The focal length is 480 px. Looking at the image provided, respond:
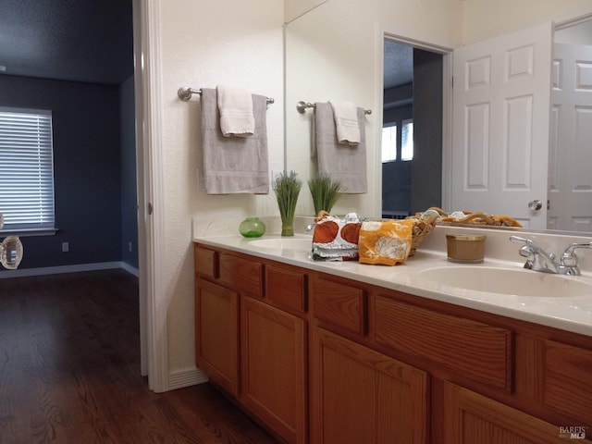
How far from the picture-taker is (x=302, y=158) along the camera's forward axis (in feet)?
8.46

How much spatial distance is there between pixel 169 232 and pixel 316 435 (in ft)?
4.04

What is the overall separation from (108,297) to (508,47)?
4.07 m

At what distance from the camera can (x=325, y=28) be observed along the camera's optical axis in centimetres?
246

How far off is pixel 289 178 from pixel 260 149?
216 mm

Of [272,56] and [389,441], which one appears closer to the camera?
[389,441]

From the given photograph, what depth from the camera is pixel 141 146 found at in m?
2.49

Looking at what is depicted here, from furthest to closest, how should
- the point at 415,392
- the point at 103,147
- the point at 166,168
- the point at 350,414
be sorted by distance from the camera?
the point at 103,147, the point at 166,168, the point at 350,414, the point at 415,392

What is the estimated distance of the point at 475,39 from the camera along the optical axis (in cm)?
161

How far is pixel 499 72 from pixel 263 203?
55.5 inches

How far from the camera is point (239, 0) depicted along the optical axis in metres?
2.48

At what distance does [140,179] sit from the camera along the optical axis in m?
2.49

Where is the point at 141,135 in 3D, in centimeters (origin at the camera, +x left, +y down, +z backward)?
(80, -45, -248)

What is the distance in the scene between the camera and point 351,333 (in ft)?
4.43

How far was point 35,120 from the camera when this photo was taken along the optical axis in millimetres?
5641

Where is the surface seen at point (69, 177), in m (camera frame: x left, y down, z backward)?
(2.77, -0.55, -5.83)

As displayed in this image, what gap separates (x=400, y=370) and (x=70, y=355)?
2392mm

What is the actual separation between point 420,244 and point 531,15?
0.82 metres

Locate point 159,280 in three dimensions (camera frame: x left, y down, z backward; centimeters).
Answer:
(67, 29, -232)

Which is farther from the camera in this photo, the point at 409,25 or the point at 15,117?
the point at 15,117

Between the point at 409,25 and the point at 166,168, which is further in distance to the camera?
the point at 166,168

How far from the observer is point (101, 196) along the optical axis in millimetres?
6039

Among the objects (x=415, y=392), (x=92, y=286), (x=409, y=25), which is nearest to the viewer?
(x=415, y=392)
